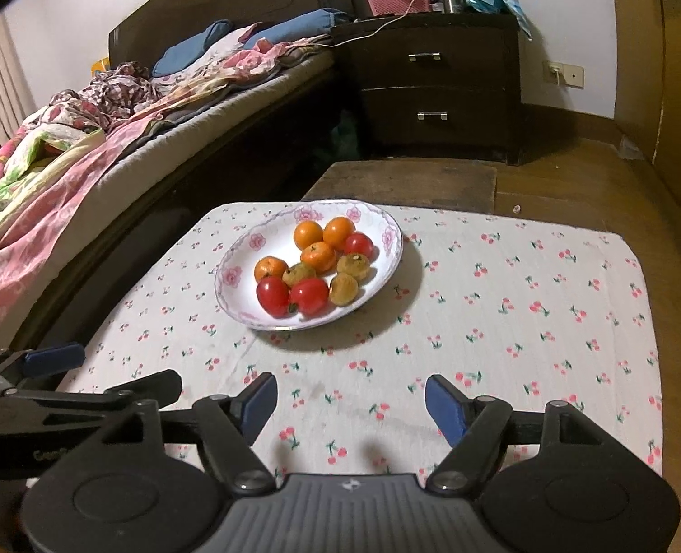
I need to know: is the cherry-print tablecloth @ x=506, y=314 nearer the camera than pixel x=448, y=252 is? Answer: Yes.
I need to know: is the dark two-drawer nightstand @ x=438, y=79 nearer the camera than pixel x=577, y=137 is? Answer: Yes.
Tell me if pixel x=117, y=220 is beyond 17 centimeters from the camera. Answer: Yes.
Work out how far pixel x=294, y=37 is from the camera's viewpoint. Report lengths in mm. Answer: About 903 millimeters.
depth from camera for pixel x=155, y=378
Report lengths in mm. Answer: About 153 millimeters.
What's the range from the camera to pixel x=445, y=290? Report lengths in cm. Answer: About 28.7 centimeters.
